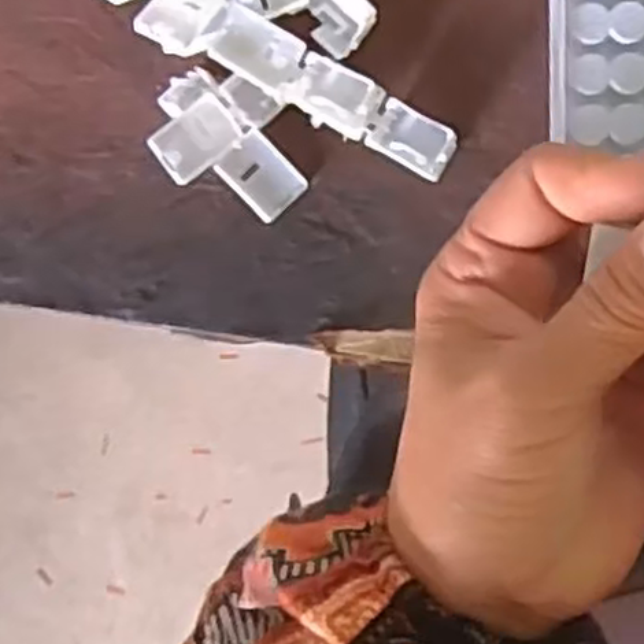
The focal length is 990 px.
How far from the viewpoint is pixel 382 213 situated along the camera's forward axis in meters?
0.334

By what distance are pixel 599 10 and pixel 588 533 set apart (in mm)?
157

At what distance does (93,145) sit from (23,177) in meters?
0.026

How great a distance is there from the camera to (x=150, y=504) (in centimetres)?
118.8

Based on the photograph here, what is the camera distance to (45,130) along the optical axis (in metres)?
0.352

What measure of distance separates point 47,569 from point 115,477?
127mm

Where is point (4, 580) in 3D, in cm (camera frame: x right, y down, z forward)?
(-34.9, 28.2, 120.3)

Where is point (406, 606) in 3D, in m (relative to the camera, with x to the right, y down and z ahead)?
(0.021, 0.067, 0.245)

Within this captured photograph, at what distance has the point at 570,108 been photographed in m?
0.299

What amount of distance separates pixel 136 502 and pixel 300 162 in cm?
91.6

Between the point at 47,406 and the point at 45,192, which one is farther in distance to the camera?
the point at 47,406

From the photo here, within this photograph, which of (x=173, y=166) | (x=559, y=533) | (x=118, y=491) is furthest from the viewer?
(x=118, y=491)

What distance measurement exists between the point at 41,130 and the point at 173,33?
6.3cm

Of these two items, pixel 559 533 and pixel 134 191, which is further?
pixel 134 191

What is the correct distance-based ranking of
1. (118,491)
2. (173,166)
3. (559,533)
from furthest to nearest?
(118,491)
(173,166)
(559,533)

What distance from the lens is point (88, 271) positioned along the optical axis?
35.5 cm

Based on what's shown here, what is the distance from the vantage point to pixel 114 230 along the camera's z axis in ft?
1.162

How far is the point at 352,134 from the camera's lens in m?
0.320

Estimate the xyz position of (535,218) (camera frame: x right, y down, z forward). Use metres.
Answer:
(0.052, -0.025, 0.238)

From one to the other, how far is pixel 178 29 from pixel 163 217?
65mm

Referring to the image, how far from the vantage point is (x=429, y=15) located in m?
0.320

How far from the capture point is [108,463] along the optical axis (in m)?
1.182

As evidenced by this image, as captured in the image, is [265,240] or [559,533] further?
[265,240]
